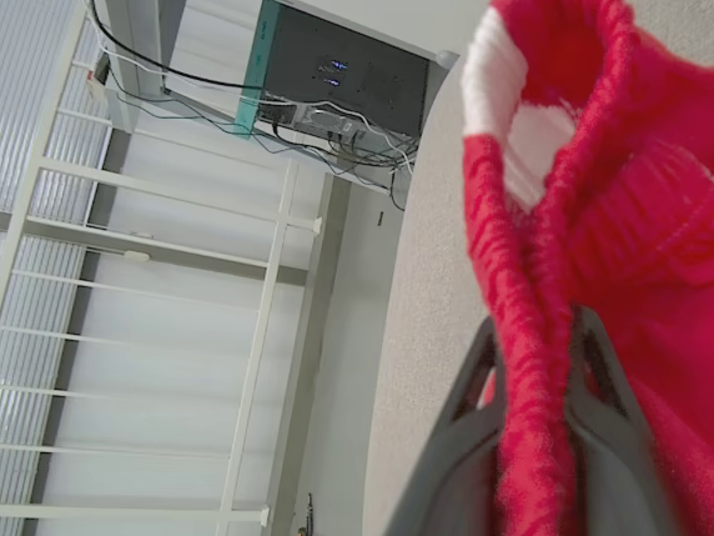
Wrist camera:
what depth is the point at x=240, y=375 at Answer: Depth: 2.429 m.
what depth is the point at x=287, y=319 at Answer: Depth: 2.469 m.
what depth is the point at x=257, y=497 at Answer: Depth: 2.176 m.
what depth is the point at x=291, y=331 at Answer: Depth: 2.466 m.
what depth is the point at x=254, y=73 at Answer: Depth: 1.527 m.
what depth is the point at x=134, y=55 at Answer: Depth: 1.344 m.
